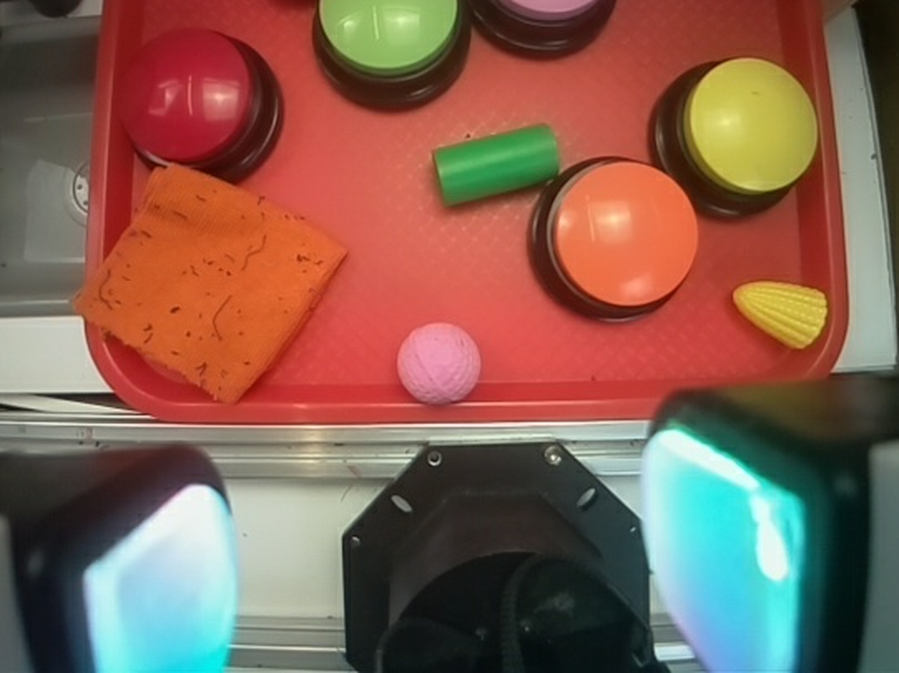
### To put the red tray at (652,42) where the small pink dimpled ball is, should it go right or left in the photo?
Left.

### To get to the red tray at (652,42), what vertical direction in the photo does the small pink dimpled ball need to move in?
Up.

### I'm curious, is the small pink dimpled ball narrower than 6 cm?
Yes.

